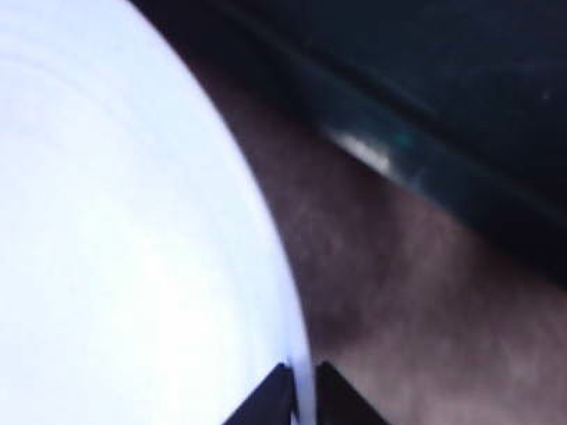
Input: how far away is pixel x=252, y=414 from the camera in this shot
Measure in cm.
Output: 9.7cm.
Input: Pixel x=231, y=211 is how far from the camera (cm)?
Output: 13.3cm.
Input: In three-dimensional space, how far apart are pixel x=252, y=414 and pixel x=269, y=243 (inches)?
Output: 1.5in.
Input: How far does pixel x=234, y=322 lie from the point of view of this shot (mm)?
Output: 136mm.
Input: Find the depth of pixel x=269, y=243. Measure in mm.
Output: 127mm.
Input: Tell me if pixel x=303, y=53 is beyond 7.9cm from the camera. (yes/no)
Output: Yes.
